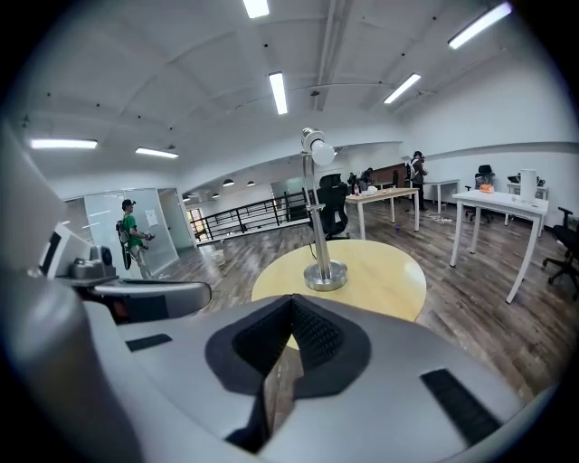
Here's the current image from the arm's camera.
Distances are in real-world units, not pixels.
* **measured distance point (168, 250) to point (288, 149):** 4.77 m
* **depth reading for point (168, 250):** 3.35 m
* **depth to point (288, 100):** 2.87 m
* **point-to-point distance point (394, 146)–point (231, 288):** 6.24 m
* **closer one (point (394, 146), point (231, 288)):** point (231, 288)
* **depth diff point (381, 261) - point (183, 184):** -3.68 m
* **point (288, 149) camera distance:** 3.74 m
